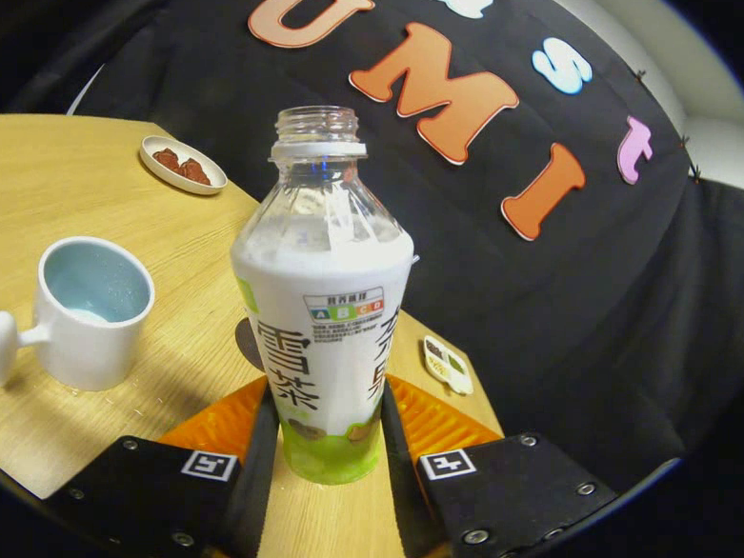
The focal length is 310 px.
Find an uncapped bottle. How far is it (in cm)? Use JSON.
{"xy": [322, 306], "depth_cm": 8.1}
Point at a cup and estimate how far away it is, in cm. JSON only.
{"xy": [89, 309], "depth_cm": 19.4}
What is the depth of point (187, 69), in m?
0.696
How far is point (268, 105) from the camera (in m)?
0.696
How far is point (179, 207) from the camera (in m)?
0.489
